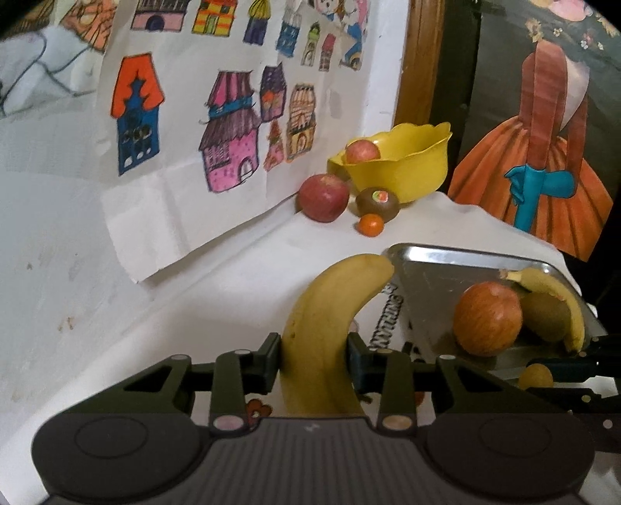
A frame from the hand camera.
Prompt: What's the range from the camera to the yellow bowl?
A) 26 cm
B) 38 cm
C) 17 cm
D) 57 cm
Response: B)

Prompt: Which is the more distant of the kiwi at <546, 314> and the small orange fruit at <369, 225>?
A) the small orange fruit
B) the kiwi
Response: A)

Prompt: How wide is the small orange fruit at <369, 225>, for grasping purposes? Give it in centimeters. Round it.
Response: 3 cm

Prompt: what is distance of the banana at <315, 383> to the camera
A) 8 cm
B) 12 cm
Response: B)

